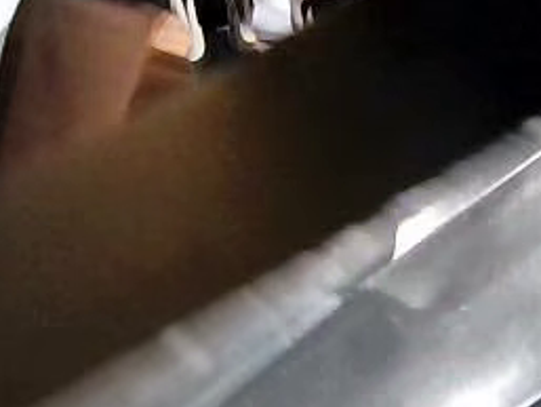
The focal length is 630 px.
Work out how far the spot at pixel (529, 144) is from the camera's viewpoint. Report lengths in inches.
3.3 in.

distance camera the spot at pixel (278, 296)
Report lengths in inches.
3.4 in.

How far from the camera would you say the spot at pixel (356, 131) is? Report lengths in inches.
3.5 in.

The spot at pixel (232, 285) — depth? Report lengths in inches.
3.5 in.

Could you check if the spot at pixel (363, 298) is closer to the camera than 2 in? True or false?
False.

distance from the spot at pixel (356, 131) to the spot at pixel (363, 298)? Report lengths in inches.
0.9 in.

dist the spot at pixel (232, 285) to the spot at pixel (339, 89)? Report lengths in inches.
1.2 in.

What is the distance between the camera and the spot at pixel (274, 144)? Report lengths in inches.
3.6 in.

